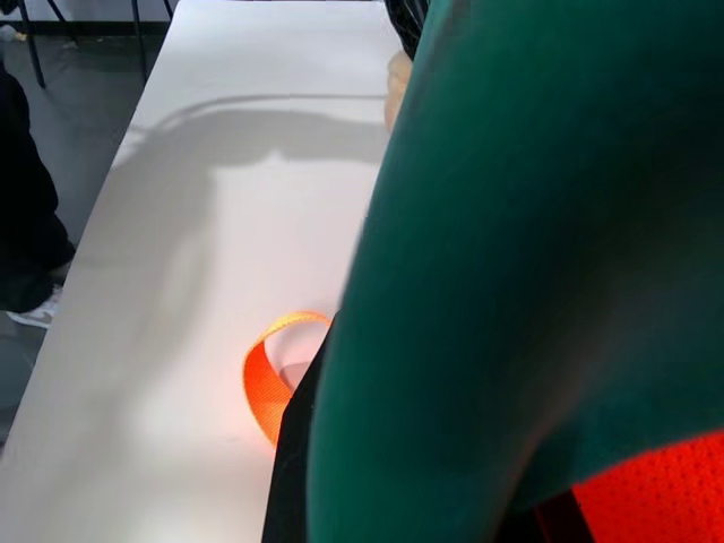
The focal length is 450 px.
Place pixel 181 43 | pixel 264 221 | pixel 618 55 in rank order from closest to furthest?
pixel 618 55 < pixel 264 221 < pixel 181 43

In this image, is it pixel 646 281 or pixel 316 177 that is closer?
pixel 646 281

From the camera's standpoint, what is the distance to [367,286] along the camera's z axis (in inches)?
2.40

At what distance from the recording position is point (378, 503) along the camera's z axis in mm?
61

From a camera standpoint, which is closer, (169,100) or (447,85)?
(447,85)

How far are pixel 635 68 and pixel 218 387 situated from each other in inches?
8.17

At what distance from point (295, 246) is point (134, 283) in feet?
0.311

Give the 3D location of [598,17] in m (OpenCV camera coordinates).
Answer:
(0.026, -0.027, 0.046)

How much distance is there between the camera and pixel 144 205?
0.965ft

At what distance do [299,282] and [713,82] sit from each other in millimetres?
221

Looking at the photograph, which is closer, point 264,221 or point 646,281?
point 646,281

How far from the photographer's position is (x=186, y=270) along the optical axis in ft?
0.852

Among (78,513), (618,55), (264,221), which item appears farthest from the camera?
(264,221)

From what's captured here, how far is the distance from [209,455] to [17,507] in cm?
7.6

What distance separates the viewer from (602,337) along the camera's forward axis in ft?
0.206

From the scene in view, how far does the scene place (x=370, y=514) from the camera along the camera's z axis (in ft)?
0.200

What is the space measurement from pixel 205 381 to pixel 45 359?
83 mm

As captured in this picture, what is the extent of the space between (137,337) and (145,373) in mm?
23

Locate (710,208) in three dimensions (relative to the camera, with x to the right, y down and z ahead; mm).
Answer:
(43, -8, 53)

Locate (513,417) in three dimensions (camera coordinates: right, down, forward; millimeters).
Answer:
(22, 20, 62)

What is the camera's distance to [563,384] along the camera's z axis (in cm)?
6.4

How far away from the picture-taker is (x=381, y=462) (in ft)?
0.198

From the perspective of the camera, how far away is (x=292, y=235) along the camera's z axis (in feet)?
0.911
